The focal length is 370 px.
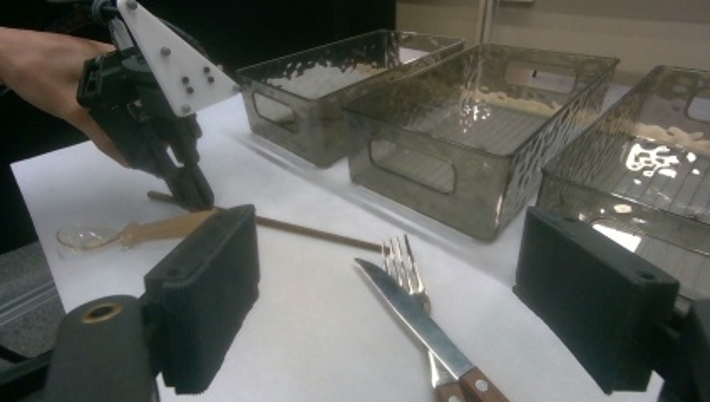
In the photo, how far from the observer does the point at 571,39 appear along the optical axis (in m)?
1.336

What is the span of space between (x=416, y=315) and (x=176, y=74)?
0.218 meters

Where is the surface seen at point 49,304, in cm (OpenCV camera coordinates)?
(-96.6, 32.6, 114.5)

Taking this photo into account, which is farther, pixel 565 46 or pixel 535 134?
pixel 565 46

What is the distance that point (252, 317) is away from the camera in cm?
23.8

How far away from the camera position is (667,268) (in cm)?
24.5

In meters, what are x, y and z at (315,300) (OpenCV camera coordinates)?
(-0.026, 0.067, 0.246)

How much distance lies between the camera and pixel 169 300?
6.2cm

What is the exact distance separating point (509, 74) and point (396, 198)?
0.262 m

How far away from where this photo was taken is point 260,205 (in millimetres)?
340

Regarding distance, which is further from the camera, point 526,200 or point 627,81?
point 627,81

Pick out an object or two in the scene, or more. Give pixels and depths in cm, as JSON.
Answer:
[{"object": "wood-handled knife", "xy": [419, 322], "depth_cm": 21.7}, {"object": "fork", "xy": [402, 255], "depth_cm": 27.4}]

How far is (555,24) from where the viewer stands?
135.1 centimetres

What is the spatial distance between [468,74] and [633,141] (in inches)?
7.78

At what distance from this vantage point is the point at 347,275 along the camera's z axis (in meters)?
0.262

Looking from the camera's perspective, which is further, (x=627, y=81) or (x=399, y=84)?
(x=627, y=81)

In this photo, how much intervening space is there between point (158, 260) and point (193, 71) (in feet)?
0.488

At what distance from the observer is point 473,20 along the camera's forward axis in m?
1.526
